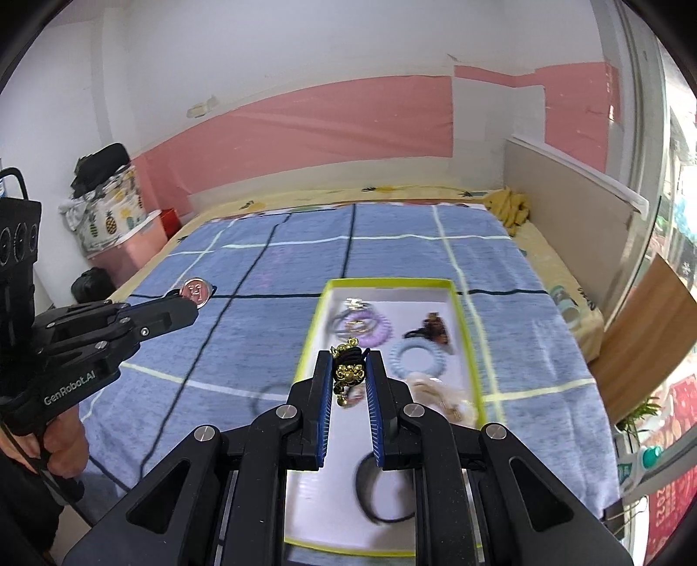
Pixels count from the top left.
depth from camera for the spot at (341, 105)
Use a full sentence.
From the viewpoint of this photo, the spot at (341, 105) is 113.9 cm away.
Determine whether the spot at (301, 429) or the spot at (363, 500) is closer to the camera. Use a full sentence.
Looking at the spot at (301, 429) and the spot at (363, 500), what sits nearer the lens is the spot at (301, 429).
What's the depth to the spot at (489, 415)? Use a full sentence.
The spot at (489, 415) is at a depth of 19.5 cm.
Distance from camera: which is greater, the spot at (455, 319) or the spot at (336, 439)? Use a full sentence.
Of the two, the spot at (455, 319) and the spot at (336, 439), the farther is the spot at (455, 319).
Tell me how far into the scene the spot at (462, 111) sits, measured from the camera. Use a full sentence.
The camera depth at the spot at (462, 111) is 104.3 cm.
